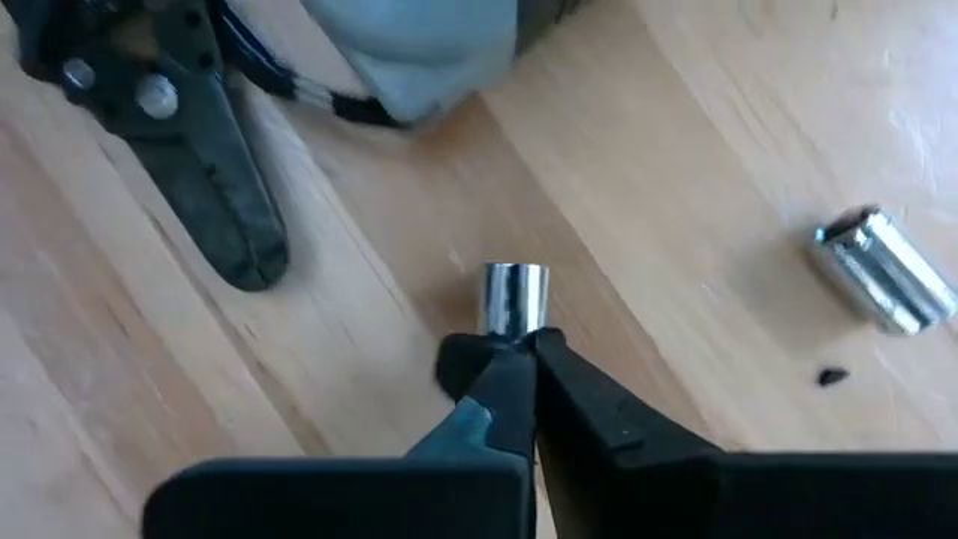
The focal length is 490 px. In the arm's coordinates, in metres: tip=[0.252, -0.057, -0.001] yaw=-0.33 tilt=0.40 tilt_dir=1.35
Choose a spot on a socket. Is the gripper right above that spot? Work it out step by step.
Socket: at (514, 297)
Where the gripper would land: (533, 348)
Error right in the picture ~ -0.004 m
Error up in the picture ~ 0.012 m
Picture right, in the arm's axes = (cos(yaw), sin(yaw)) = (cos(-0.33), sin(-0.33)) = (0.946, -0.324)
Picture up, in the arm's axes = (-sin(yaw), cos(yaw)) = (0.324, 0.946)
Move = error right * picture right + error up * picture up = -0.004 * (0.946, -0.324) + 0.012 * (0.324, 0.946) = (0.000, 0.013) m
New position = tip + move = (0.252, -0.057) + (0.000, 0.013) = (0.252, -0.044) m
Length of the move = sqrt(0.000**2 + 0.013**2) = 0.013 m
Lined up (within 0.02 m)? 0.013 < 0.02, so yes
